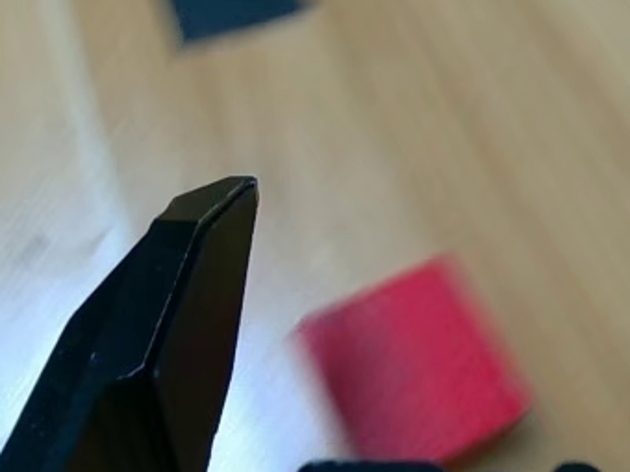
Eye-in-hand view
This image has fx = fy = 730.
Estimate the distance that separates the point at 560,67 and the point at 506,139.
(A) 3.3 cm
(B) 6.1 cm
A
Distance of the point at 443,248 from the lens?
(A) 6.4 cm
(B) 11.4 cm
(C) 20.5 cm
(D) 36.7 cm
C
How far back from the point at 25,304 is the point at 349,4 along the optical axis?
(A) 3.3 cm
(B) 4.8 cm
A
